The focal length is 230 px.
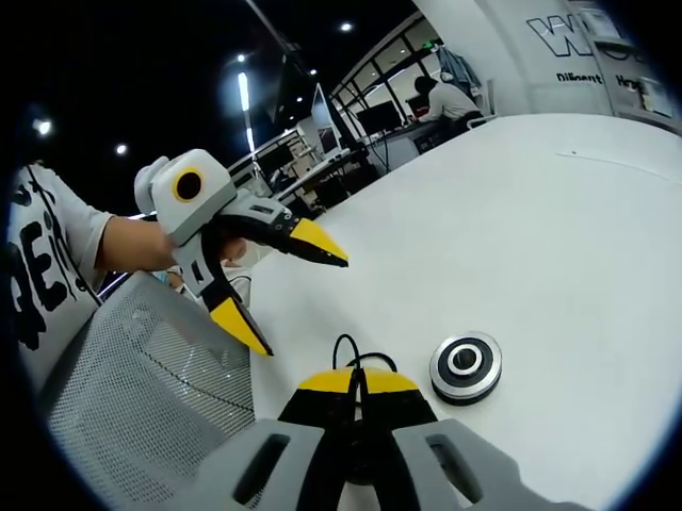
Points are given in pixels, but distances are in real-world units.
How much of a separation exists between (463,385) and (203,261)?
19.7 cm

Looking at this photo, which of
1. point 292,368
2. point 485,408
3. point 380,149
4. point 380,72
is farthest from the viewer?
point 380,72

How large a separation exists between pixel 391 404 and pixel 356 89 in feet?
15.706

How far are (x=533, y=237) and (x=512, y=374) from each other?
135mm

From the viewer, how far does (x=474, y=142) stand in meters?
0.519

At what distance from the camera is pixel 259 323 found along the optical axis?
0.957ft

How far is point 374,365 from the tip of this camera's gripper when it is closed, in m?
0.032

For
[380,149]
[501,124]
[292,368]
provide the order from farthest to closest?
[380,149]
[501,124]
[292,368]

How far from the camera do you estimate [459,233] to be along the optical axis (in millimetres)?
229

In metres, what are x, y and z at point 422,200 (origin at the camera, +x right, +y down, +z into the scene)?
(0.118, -0.100, 0.351)

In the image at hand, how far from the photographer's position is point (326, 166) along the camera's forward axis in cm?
63.1

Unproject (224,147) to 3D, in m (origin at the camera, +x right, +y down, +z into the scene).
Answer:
(-2.553, -2.290, 3.592)

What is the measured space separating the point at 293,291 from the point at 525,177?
1.277 ft

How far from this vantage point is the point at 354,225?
16.13 inches

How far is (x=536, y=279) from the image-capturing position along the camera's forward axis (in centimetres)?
12.9

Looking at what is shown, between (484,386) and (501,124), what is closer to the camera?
(484,386)

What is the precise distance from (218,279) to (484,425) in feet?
0.640

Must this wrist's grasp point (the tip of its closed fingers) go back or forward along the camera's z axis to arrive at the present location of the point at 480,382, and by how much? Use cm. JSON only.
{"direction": "back", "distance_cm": 3.6}

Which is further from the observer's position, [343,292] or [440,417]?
[343,292]

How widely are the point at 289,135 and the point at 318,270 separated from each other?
488.2cm

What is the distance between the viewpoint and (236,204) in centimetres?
18.5

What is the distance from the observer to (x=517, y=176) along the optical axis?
0.260m

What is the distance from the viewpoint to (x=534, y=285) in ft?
0.413

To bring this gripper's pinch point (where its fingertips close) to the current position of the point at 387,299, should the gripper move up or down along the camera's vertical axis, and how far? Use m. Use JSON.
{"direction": "up", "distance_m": 0.026}

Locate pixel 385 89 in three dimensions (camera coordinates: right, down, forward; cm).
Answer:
(59.5, -301.2, 309.5)

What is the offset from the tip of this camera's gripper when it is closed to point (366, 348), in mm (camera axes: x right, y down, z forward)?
(8, 8, 44)

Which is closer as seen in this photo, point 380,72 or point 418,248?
point 418,248
